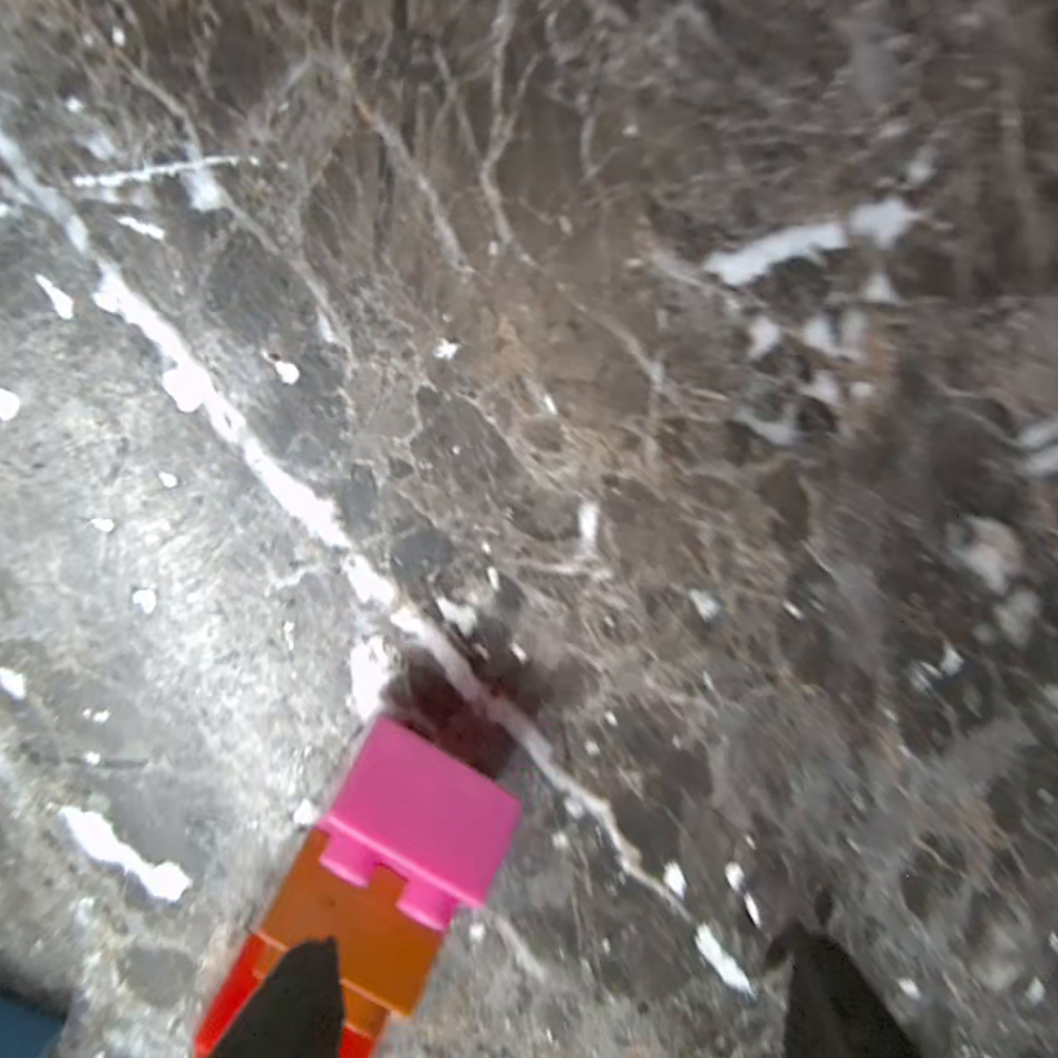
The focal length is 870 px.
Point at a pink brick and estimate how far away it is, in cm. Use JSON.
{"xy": [424, 815], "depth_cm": 15.5}
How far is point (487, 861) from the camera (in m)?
0.16
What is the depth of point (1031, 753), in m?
0.19
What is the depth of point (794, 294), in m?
0.17
